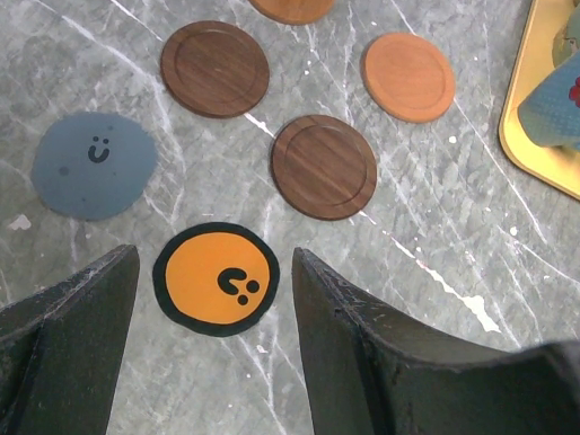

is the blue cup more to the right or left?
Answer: right
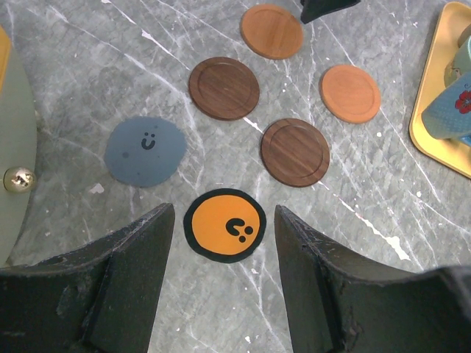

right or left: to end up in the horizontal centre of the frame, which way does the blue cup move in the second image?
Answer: left
